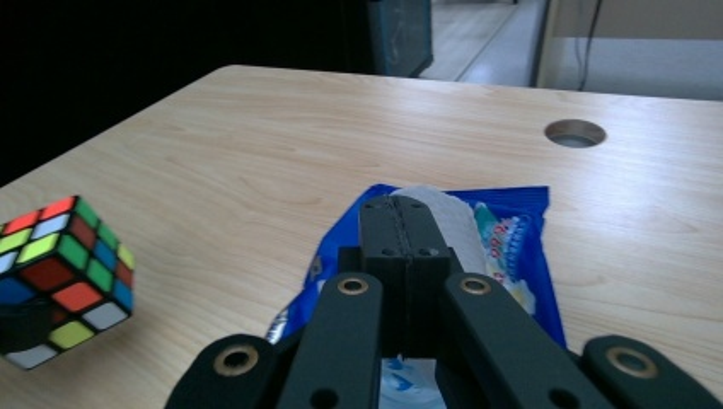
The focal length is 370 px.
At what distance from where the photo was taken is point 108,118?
1041 millimetres

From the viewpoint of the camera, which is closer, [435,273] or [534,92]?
[435,273]

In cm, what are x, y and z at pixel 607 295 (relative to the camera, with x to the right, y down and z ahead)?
(14.2, 5.3, 21.2)

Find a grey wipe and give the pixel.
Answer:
(449,224)

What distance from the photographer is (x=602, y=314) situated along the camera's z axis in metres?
0.204

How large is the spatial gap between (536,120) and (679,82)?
175.2 centimetres

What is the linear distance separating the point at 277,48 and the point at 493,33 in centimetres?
153.1

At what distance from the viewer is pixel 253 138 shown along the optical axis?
41.9cm

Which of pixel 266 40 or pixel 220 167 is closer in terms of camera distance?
pixel 220 167

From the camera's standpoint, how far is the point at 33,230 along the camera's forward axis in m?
0.184

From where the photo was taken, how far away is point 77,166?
0.437m

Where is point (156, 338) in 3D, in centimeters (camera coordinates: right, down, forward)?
(-13.2, 8.6, 23.7)

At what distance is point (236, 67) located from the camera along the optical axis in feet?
2.035

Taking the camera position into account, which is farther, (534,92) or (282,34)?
(282,34)

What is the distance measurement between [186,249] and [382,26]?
4.631 ft

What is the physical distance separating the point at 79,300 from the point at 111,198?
0.225 m

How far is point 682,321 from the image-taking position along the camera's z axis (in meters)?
0.195

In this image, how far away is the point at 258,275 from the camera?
0.265 m
